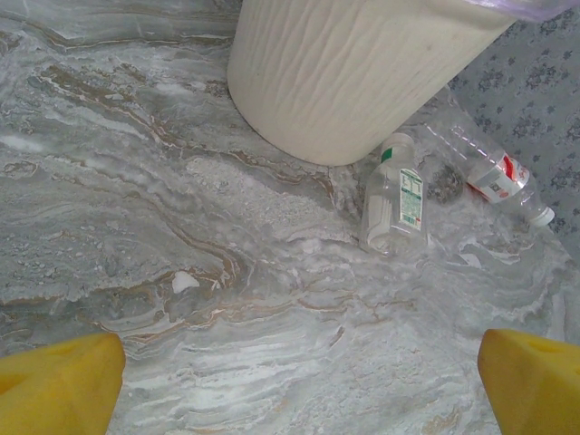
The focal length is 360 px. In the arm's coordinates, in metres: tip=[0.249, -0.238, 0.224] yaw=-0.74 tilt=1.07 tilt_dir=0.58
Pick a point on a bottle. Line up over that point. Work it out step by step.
Bottle: pixel (393, 230)
Spot straight below the gripper: (178, 408)
Error right in the image ≈ 0.174 m
Error up in the image ≈ 0.163 m
Image right, in the arm's axes = (cos(yaw), sin(yaw)) = (cos(-0.74), sin(-0.74)) = (0.738, -0.674)
Image up, in the arm's axes = (-sin(yaw), cos(yaw)) = (0.674, 0.738)
Move = error right * image right + error up * image up = 0.174 * (0.738, -0.674) + 0.163 * (0.674, 0.738) = (0.238, 0.003) m
New position = tip + move = (0.249, -0.238) + (0.238, 0.003) = (0.487, -0.235) m
Length of the move = sqrt(0.238^2 + 0.003^2) = 0.238 m
Lined up before the move (within 0.02 m)? 0.238 >= 0.02, so no
